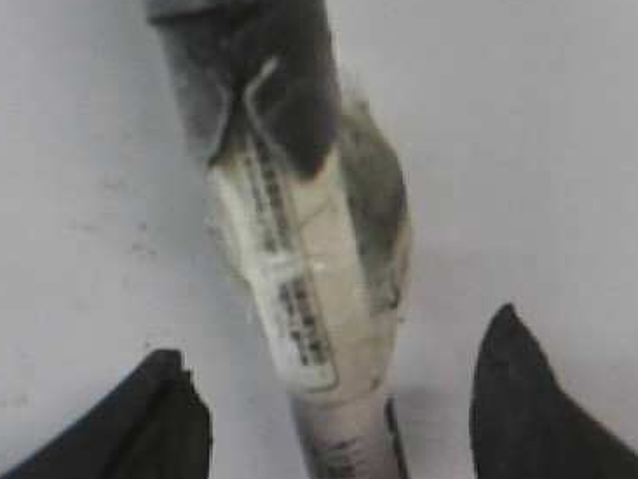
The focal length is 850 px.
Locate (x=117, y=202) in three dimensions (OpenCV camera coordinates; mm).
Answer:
(-31, -6, 133)

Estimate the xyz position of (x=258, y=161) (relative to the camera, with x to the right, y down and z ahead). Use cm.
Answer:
(-0.7, -0.9, 10.2)

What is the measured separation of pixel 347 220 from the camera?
11.1 centimetres

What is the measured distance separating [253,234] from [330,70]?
2.3 centimetres

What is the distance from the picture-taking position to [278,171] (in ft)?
0.34

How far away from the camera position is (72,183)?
131 mm

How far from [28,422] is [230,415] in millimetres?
33

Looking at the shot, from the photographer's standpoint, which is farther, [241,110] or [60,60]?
[60,60]

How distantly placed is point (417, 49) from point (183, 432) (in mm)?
64

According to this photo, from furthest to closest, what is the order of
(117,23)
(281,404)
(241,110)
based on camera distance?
(281,404) → (117,23) → (241,110)

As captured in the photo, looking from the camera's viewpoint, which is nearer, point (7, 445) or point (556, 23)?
point (556, 23)

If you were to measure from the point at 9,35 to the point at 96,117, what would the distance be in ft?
0.05

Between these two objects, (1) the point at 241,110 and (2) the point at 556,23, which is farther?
(2) the point at 556,23

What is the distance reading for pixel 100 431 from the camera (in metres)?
0.10

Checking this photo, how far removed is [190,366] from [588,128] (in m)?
0.07

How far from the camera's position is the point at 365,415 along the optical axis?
0.12 m

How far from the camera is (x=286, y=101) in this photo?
9.9cm

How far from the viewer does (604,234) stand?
5.34 inches

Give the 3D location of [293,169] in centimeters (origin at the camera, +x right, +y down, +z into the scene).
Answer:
(-0.3, -0.8, 10.3)

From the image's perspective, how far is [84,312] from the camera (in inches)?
5.46

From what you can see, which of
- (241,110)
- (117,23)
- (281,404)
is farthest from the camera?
(281,404)

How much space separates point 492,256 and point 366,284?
0.03 metres

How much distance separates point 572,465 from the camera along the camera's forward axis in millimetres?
90
